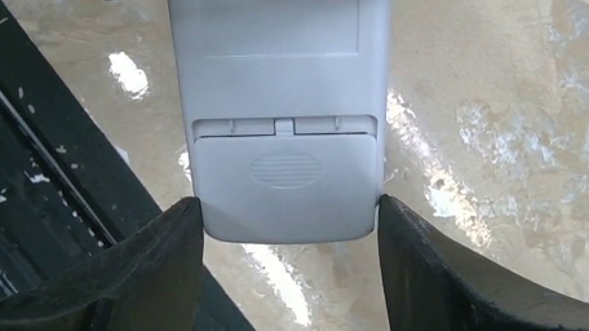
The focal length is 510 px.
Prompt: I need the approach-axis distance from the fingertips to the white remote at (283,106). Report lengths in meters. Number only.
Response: 0.008

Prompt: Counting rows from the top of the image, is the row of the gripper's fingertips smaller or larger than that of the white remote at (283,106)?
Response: larger

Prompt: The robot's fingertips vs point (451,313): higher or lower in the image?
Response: higher

